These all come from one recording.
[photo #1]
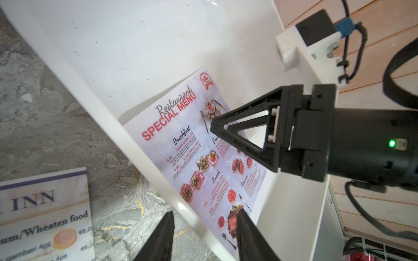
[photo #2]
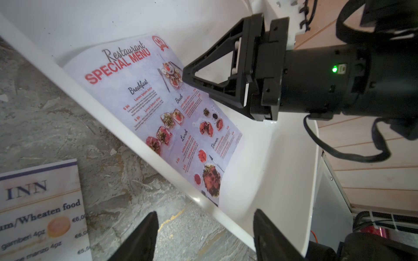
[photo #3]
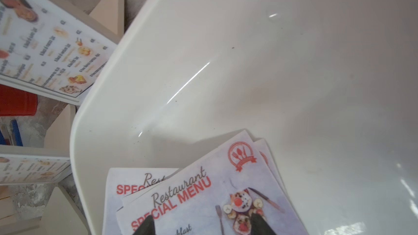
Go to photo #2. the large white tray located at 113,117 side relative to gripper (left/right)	left
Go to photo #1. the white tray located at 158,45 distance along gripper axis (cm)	12.6
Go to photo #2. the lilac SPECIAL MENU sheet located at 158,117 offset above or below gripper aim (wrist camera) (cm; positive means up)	2.4
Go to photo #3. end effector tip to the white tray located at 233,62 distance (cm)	12.0
